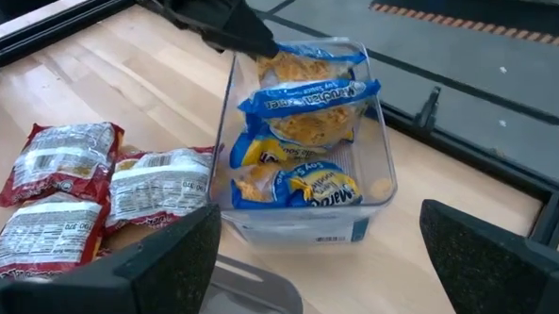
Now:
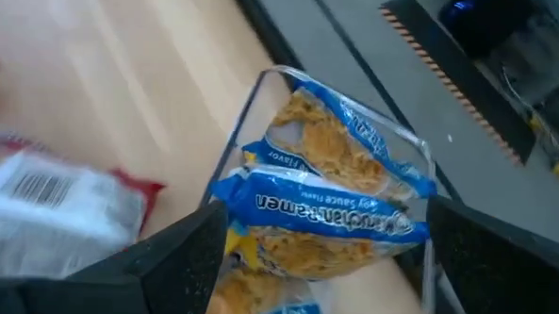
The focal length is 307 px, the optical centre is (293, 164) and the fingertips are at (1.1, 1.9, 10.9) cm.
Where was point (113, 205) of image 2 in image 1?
[194, 158]
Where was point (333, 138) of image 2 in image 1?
[290, 64]
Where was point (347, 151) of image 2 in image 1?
[302, 66]
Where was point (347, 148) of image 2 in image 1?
[301, 64]
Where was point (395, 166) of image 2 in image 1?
[335, 58]
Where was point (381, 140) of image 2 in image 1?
[321, 50]
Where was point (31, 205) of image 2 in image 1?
[156, 167]
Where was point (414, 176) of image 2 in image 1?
[347, 56]
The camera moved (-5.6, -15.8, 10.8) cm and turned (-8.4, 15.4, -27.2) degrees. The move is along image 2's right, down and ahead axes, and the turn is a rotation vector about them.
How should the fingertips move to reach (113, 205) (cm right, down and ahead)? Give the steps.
Match in image 1: (194, 158)
Lens distortion: small
With the camera's turn undone = (194, 158) rotated by (8.4, -15.4, 27.2) degrees = (119, 36)
Shift in y = 36 - 205 = -169 px
Pixels from centre = 36 - 164 = -128 px
Depth = (focal length · move down - pixels from centre · move ahead) / shift = (307 · (-15.8) - (-128) · 10.8) / (-169) = (-4850.6 - (-1382.4)) / (-169) = -3468.2 / (-169) = 20.5 cm
Right of the camera = (x - centre x) · depth / focal length = (113 - 293) · 20.5 / 307 = -12.0 cm
Down from the camera = (y - centre y) · depth / focal length = (205 - 164) · 20.5 / 307 = 2.7 cm
From the fingertips = (right, down, depth) - fingertips = (-12.0, 2.7, 20.5) - (1.1, 1.9, 10.9) = (-13.1, 0.8, 9.6) cm
Between the fingers? no
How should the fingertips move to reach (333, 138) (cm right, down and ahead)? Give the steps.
Match in image 1: (290, 64)
Lens distortion: small
With the camera's turn undone = (290, 64) rotated by (8.4, -15.4, 27.2) degrees = (268, 1)
Shift in y = 1 - 138 = -137 px
Pixels from centre = 1 - 164 = -163 px
Depth = (focal length · move down - pixels from centre · move ahead) / shift = (307 · (-15.8) - (-163) · 10.8) / (-137) = (-4850.6 - (-1760.4)) / (-137) = -3090.2 / (-137) = 22.6 cm
Right of the camera = (x - centre x) · depth / focal length = (333 - 293) · 22.6 / 307 = 2.9 cm
Down from the camera = (y - centre y) · depth / focal length = (138 - 164) · 22.6 / 307 = -1.9 cm
From the fingertips = (right, down, depth) - fingertips = (2.9, -1.9, 22.6) - (1.1, 1.9, 10.9) = (1.8, -3.8, 11.7) cm
Between the fingers? no
